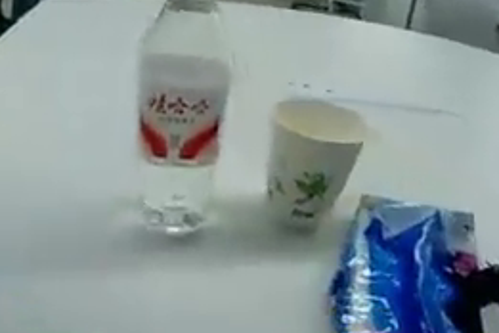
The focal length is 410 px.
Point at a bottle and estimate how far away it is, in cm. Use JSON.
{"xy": [186, 60], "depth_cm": 21.2}
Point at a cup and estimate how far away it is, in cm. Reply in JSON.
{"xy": [314, 134], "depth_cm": 26.5}
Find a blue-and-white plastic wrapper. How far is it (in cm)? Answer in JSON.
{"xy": [408, 251], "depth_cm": 24.2}
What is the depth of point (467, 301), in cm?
21.7
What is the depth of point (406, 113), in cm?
52.6
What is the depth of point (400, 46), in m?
0.89
